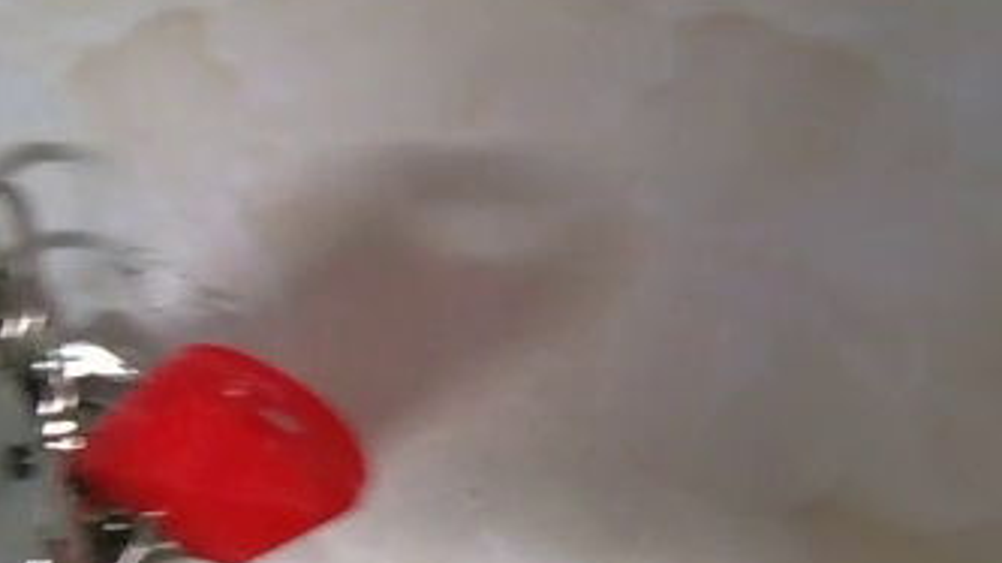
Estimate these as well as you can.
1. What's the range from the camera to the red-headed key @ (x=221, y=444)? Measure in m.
That's 0.122 meters.
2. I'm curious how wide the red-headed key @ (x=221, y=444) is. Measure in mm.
Around 26 millimeters across.
